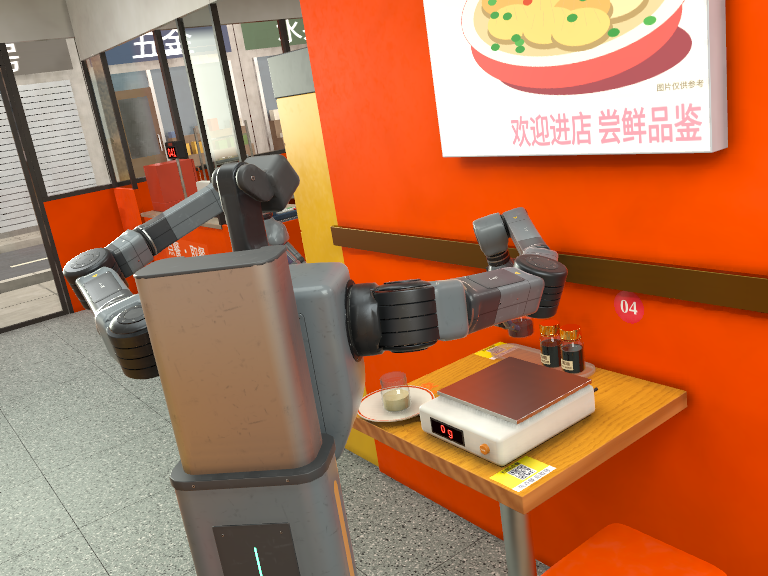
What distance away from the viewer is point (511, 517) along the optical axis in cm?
182.4

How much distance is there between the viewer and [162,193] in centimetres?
575.6

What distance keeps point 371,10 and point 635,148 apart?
3.400ft

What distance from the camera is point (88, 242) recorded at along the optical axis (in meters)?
6.39

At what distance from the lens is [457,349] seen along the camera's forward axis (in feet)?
7.68

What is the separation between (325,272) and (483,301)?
28.1 cm

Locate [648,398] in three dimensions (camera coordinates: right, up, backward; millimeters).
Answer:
(613, -256, -1667)

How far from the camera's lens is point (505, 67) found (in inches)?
69.54

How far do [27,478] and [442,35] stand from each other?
2860mm

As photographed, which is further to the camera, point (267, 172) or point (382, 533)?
point (382, 533)

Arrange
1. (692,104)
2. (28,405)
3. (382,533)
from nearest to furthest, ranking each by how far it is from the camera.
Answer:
(692,104) < (382,533) < (28,405)

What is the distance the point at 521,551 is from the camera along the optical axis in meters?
1.85

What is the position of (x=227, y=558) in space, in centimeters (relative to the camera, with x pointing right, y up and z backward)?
(-23.3, -40.3, -107.2)

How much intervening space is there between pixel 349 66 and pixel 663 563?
1716 millimetres

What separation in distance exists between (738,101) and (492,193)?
728 millimetres

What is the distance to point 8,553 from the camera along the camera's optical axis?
111.05 inches

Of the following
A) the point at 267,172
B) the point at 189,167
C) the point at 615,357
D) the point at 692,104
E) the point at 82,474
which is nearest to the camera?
the point at 267,172

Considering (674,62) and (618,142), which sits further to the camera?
(618,142)

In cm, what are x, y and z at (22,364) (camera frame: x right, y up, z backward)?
(-259.4, -54.9, -516.2)

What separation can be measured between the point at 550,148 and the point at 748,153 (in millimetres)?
450

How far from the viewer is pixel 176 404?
102.8cm

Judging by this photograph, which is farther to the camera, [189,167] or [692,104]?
[189,167]

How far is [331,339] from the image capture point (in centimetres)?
109.7
